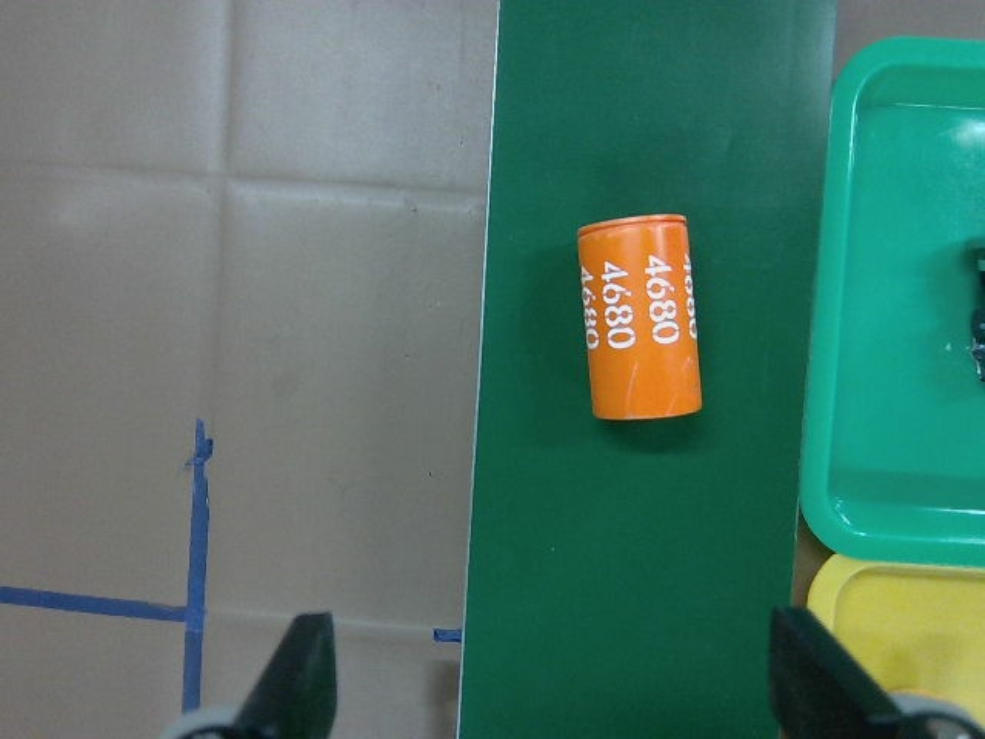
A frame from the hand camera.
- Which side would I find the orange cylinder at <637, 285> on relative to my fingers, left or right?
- Right
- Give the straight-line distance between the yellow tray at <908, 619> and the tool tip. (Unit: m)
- 0.325m
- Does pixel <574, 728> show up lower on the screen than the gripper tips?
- Yes
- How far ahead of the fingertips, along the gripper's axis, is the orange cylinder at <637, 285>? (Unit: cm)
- 13.5cm
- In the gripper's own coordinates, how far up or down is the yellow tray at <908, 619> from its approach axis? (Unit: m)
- Down: 0.101m
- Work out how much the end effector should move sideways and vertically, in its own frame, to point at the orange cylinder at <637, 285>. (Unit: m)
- Right: 0.045m and up: 0.080m
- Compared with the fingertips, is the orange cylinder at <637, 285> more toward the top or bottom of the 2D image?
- Top
